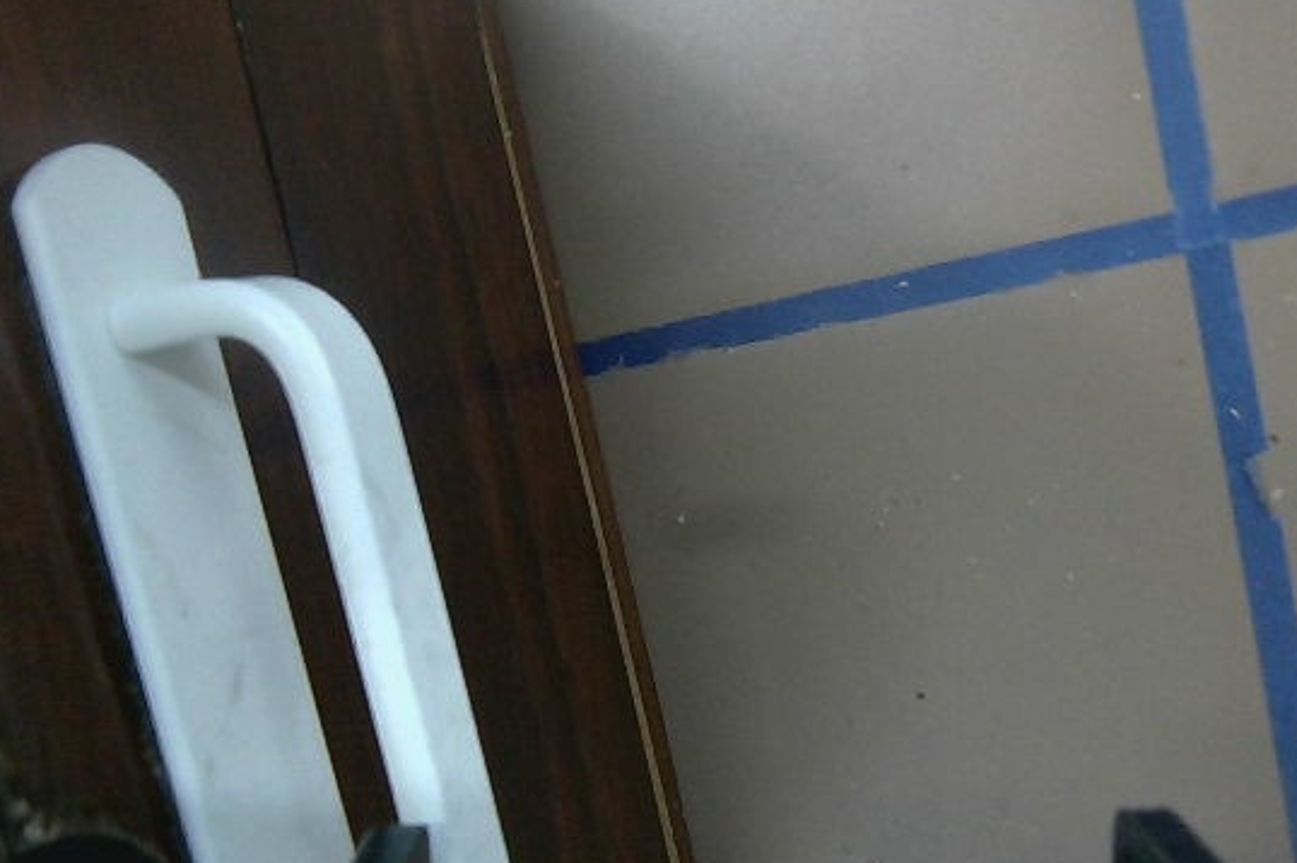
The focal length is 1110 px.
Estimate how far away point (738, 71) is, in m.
0.285
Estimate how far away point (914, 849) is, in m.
0.303
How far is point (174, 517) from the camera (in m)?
0.154
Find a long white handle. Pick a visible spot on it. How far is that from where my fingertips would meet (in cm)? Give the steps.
Where the fingertips would meet: pixel (767, 843), depth ≈ 16.0 cm
Long white handle: pixel (133, 316), depth ≈ 14.9 cm
Forward = object depth - fingertip depth = 14.9 - 16.0 = -1.1 cm
Right of the fingertips ≈ -8.5 cm
Down from the fingertips ≈ -7.4 cm
Distance = √(forward² + right² + down²) = √((-1.1)² + (-8.5)² + (-7.4)²) = 11.3 cm
